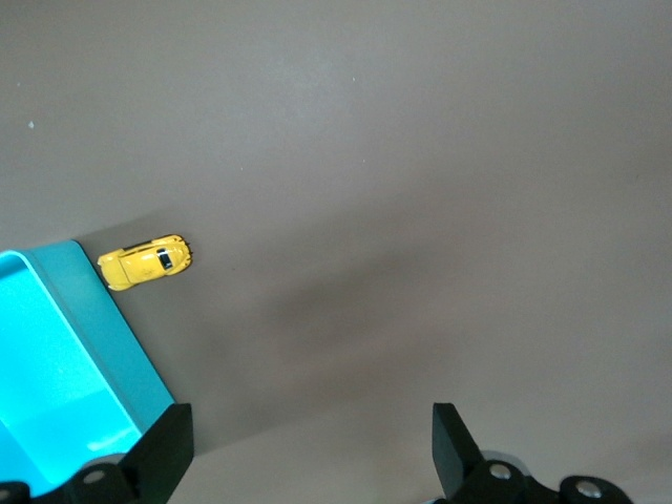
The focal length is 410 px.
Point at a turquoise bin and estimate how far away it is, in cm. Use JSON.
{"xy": [82, 391], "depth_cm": 54.4}
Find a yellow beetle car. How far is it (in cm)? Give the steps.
Location: (145, 261)
Edge pixels: (103, 275), (190, 248)
Size in the image = sqrt((190 - 103)^2 + (275 - 248)^2) = 91 px
Actual size ≈ 10.4 cm
Depth = focal length * actual size / size in the image = 410 * 10.4 / 91 = 46.9 cm
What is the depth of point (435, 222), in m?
0.510
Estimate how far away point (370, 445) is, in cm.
59.3
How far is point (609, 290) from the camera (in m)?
0.548
